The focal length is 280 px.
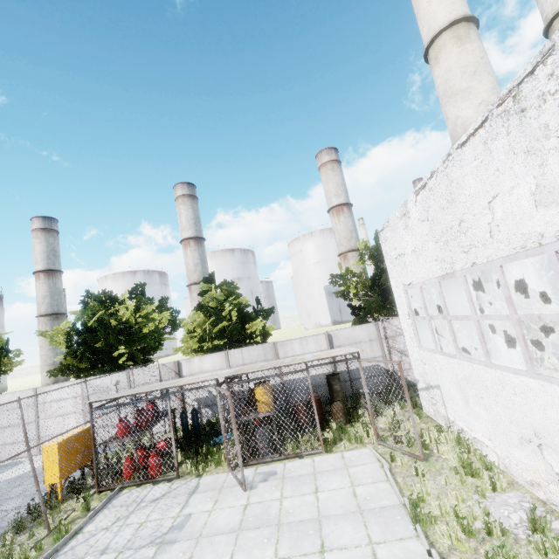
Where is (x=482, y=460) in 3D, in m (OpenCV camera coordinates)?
(5.28, 4.71, 7.26)

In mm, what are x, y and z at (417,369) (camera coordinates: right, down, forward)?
(5646, 3687, 11398)

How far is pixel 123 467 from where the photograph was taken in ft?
35.1

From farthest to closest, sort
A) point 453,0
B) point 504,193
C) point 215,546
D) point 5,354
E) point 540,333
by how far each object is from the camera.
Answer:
point 5,354 > point 453,0 > point 540,333 > point 215,546 > point 504,193

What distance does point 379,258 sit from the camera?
61.5ft

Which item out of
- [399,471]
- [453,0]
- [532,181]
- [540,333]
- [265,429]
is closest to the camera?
[532,181]

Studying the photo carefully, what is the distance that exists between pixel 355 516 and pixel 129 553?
5.55 meters

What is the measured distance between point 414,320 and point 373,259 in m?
8.98

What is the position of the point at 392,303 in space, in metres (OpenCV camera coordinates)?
(6.87, 1.46, 16.97)

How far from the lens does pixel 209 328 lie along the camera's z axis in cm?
1770

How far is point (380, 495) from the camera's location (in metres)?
7.12

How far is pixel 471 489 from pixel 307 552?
4.18m

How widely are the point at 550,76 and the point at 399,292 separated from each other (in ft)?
27.6

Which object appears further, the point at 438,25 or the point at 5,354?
the point at 5,354

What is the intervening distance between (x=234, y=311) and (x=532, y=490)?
15130 mm

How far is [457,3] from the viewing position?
1490 centimetres

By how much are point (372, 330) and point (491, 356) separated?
29.1ft

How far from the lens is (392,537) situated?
579 centimetres

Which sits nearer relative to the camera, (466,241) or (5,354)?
(466,241)

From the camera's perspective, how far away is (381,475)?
789cm

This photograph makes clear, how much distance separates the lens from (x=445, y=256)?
7773mm

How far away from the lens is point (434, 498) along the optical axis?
21.9 feet

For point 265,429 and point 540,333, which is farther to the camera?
point 540,333
